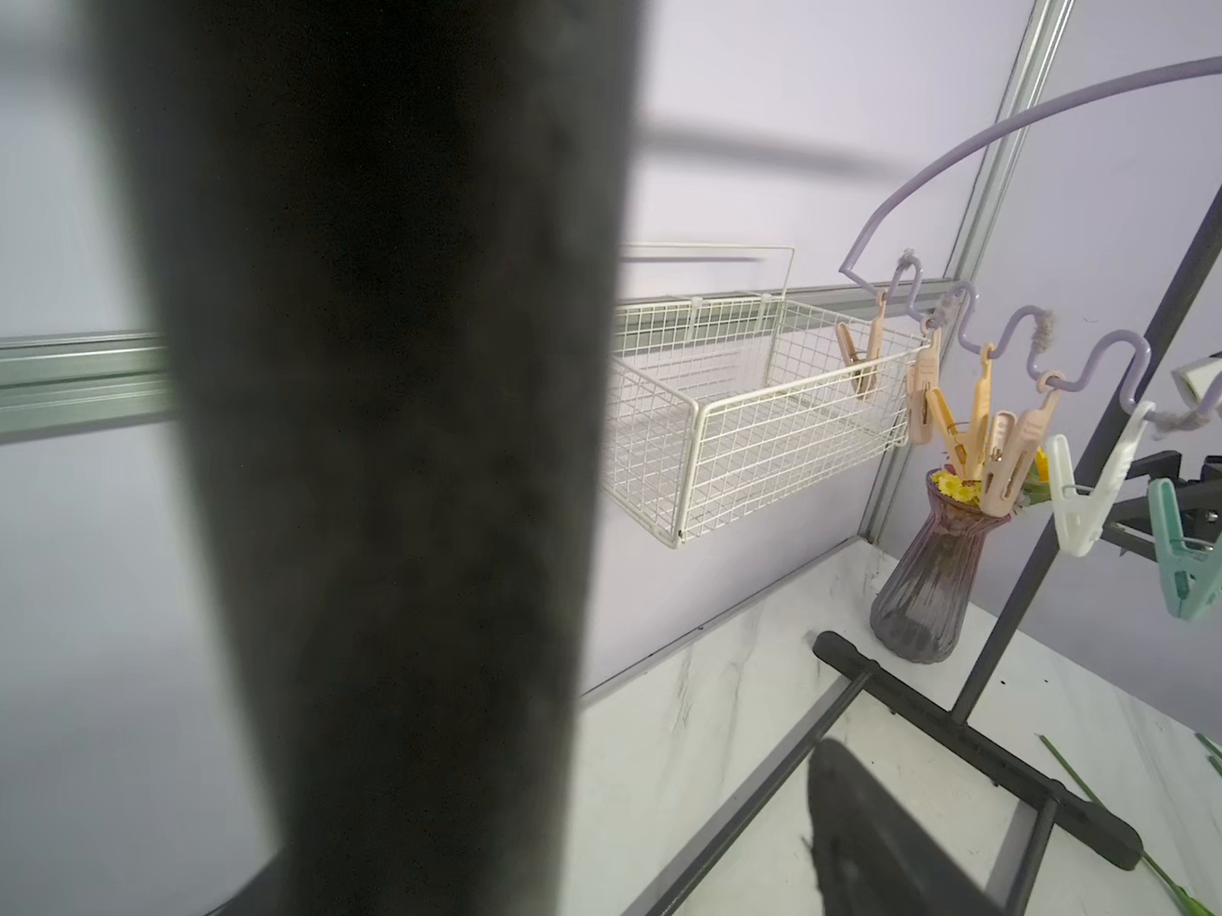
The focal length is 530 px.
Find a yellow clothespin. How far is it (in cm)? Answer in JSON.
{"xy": [975, 439], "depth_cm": 55.9}
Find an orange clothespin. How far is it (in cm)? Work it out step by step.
Pixel: (923, 377)
Edge pixels: (920, 445), (923, 349)
Size in the image = √((923 - 920)² + (445 - 349)²) = 96 px
True size ≈ 7.1 cm
Distance from the camera = focal length · true size / size in the image = 530 · 7.1 / 96 = 39.2 cm
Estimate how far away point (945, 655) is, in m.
0.67
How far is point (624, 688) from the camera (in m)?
0.60
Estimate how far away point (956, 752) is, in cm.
56.2
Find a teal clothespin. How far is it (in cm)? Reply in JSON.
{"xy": [1191, 570], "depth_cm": 35.0}
